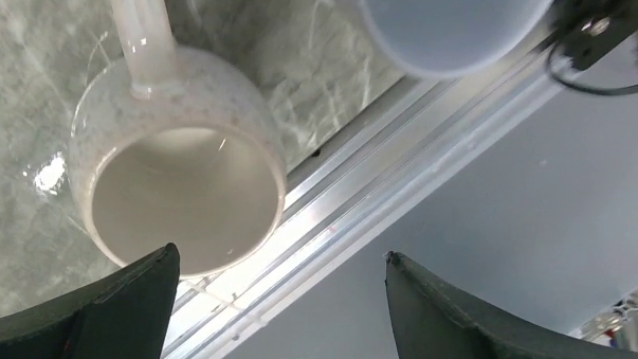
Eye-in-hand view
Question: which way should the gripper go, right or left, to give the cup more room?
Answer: left

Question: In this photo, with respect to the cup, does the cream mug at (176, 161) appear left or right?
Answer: left

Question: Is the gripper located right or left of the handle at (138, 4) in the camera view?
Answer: right

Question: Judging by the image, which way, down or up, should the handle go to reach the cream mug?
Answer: down

